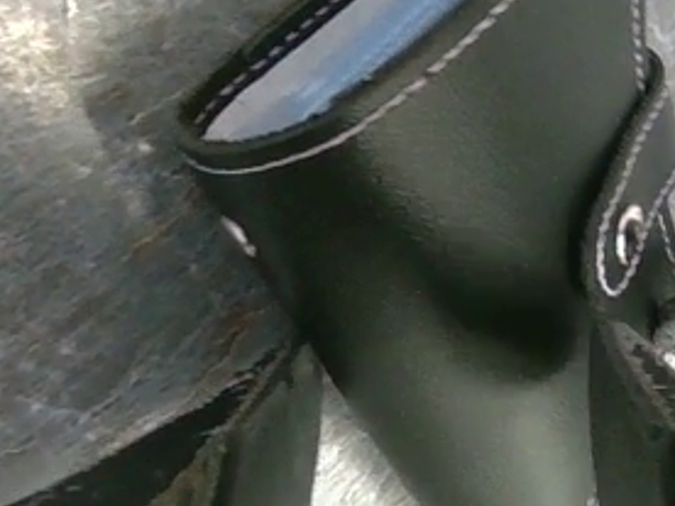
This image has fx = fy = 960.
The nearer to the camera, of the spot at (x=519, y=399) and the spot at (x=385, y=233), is the spot at (x=385, y=233).
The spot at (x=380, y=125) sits 4.6 in from the camera.
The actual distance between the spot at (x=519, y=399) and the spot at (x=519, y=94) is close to 1.9 in.
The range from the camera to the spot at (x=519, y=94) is 5.1 in.
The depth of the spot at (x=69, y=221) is 5.0 in.
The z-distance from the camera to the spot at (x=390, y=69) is 4.7 in.
